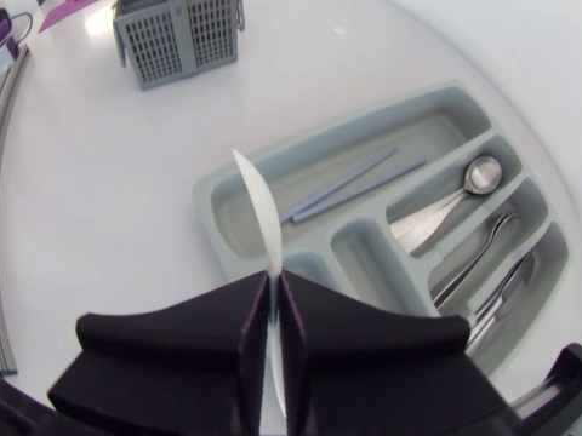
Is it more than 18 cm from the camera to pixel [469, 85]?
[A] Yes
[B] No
[A]
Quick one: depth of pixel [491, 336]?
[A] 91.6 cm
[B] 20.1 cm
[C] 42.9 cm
[B]
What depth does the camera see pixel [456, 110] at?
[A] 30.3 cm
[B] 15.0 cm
[A]
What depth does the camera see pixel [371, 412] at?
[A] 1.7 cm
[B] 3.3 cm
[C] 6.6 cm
[B]
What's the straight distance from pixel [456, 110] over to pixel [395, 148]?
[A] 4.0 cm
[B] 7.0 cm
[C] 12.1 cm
[C]
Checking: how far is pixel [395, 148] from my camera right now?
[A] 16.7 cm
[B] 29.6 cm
[B]
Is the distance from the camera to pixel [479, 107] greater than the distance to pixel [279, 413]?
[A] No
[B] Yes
[B]
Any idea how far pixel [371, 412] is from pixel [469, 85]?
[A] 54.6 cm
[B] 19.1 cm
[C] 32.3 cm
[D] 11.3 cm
[A]
